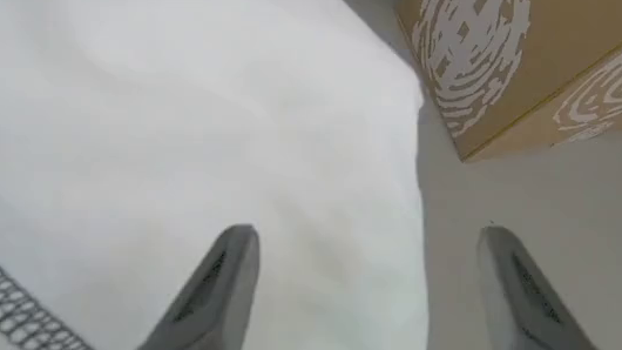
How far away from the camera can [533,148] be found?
0.78 meters

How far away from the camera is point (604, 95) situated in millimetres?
644

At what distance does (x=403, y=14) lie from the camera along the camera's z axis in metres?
0.78

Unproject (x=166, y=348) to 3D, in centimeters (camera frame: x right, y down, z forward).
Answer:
(-2.0, 2.4, 8.1)

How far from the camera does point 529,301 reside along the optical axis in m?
0.09

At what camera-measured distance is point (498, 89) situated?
0.64m

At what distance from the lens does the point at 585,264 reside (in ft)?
2.40

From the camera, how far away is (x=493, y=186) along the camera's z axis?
71.8 centimetres

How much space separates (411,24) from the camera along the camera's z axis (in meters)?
0.77

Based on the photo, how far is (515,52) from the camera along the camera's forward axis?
61.6cm
